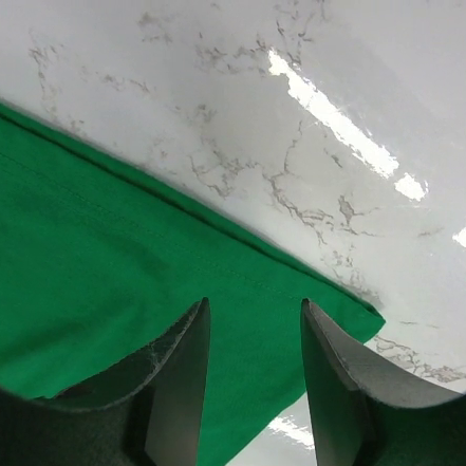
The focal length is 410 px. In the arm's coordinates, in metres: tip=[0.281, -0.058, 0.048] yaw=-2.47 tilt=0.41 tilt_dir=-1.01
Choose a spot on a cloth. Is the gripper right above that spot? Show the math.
Cloth: pixel (64, 258)
Spot straight below the gripper: (249, 263)
Gap right in the picture: about -0.079 m
Gap up in the picture: about 0.005 m
Picture right, in the arm's axes = (cos(yaw), sin(yaw)) = (cos(-2.47), sin(-2.47)) = (-0.783, -0.622)
Picture up, in the arm's axes = (-sin(yaw), cos(yaw)) = (0.622, -0.783)
Move = gap right * picture right + gap up * picture up = -0.079 * (-0.783, -0.622) + 0.005 * (0.622, -0.783) = (0.065, 0.045) m
Target = tip + move = (0.281, -0.058) + (0.065, 0.045) = (0.346, -0.013) m
Length of the move = sqrt(0.065^2 + 0.045^2) = 0.079 m
Lined up (within 0.02 m)? 0.079 >= 0.02, so no
